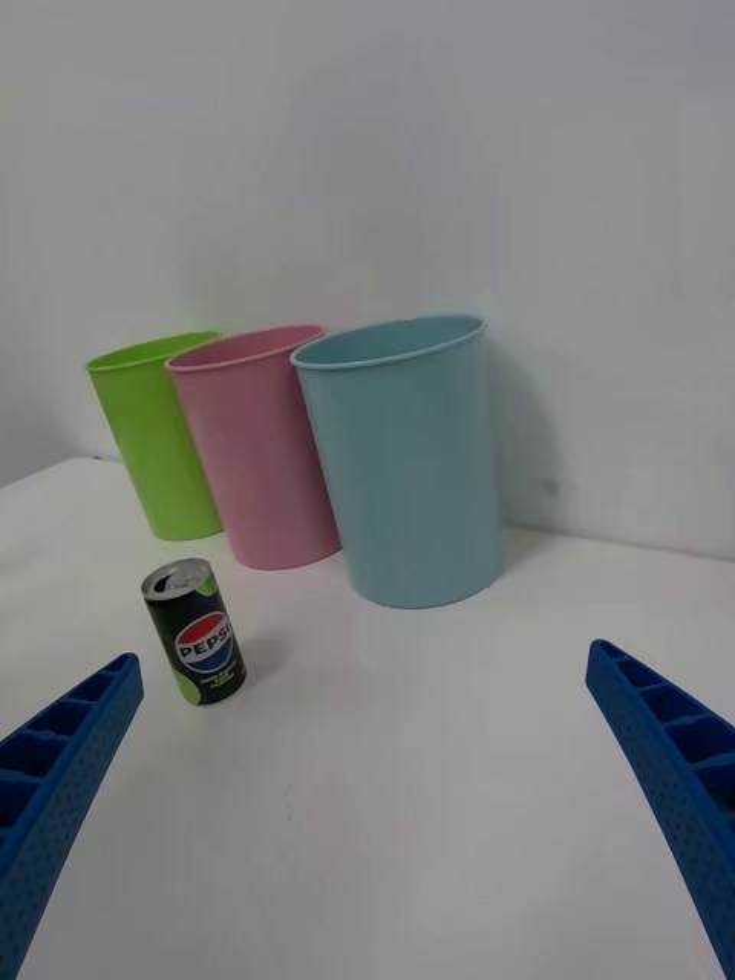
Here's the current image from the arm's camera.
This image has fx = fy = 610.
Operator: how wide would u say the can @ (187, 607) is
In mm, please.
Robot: 50
